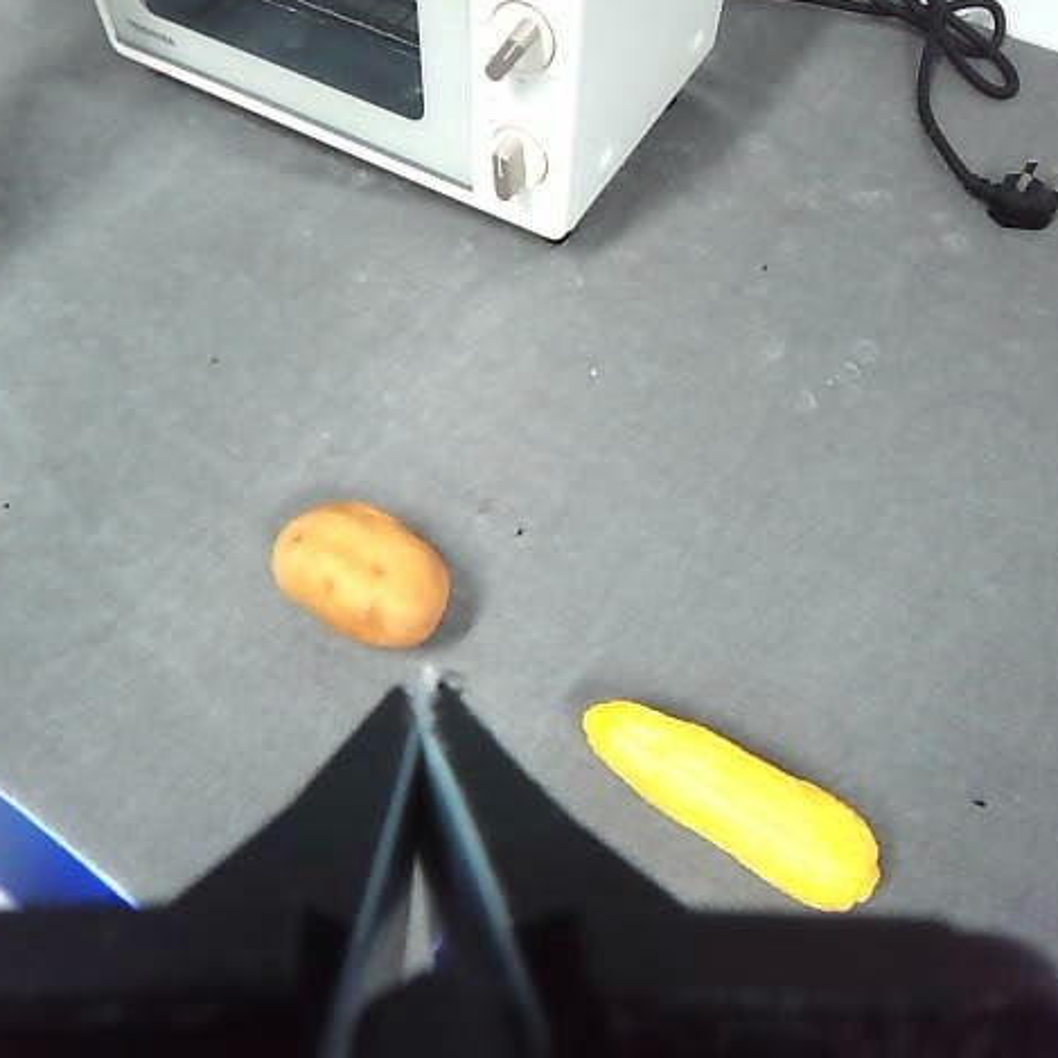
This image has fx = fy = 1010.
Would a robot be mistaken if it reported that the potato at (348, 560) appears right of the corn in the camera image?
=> yes
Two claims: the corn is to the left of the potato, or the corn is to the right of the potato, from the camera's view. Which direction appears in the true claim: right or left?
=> right
